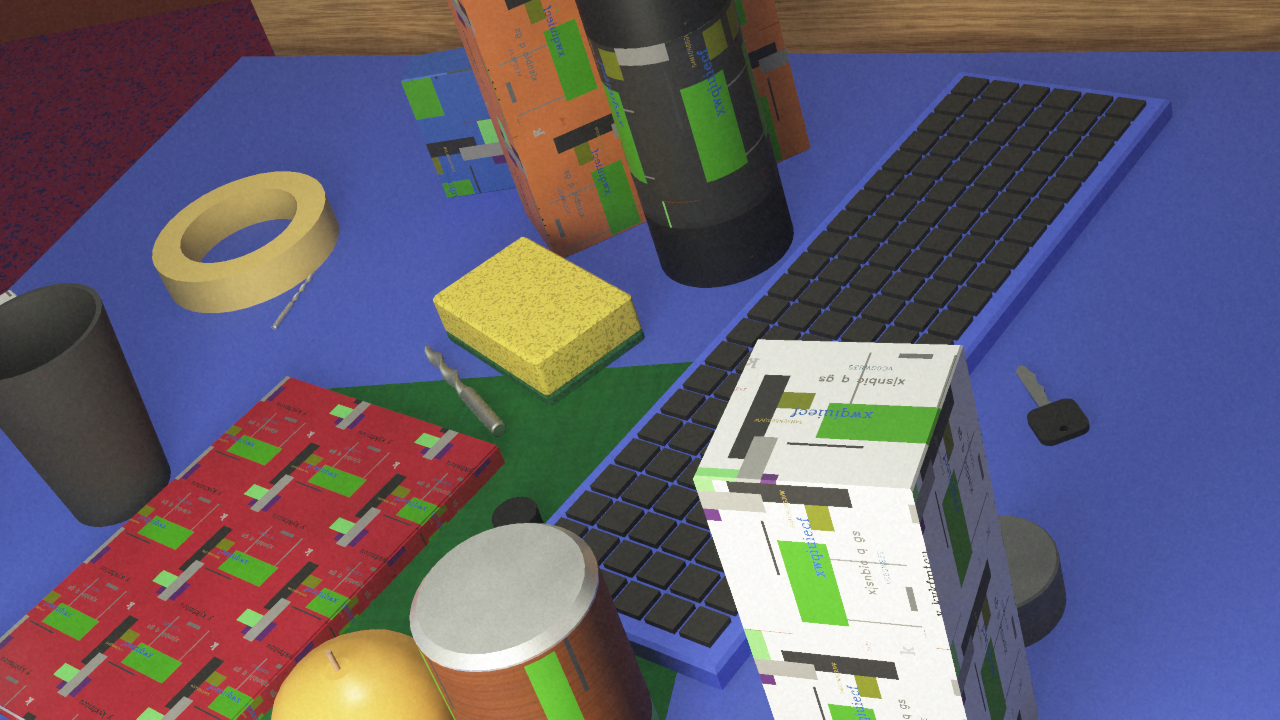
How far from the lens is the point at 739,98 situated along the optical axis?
0.92 metres

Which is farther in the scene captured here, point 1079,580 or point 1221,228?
point 1221,228

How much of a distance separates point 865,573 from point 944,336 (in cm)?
31.4

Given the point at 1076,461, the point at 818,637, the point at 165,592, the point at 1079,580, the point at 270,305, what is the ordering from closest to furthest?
the point at 818,637 → the point at 1079,580 → the point at 1076,461 → the point at 165,592 → the point at 270,305

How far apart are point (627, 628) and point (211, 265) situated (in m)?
0.43

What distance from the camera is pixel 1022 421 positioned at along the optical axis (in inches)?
32.95

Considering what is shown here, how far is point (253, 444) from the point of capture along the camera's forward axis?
0.96 meters

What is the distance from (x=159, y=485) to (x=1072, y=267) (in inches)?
19.16

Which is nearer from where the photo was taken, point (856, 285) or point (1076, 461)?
point (1076, 461)

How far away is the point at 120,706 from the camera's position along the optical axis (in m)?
0.83

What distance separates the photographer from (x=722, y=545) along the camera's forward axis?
59.6cm

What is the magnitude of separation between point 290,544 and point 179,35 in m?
2.92

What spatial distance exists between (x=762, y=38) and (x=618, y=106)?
0.12 metres

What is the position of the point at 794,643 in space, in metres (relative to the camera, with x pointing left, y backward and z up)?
(-0.052, -0.617, -0.096)

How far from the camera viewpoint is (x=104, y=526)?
961 millimetres

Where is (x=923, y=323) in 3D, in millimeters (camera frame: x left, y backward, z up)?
(-137, -883, 18)

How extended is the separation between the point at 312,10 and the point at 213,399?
0.44m

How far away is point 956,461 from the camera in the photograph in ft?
1.94

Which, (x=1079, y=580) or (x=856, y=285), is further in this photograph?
(x=856, y=285)

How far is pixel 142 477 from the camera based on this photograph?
95.3 cm

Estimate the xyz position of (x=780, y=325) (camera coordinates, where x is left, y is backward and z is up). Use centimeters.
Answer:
(-7.0, -91.5, 1.7)

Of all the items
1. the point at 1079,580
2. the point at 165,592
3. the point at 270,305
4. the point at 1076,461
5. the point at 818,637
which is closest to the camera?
the point at 818,637

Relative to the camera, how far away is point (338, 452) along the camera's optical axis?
3.070ft
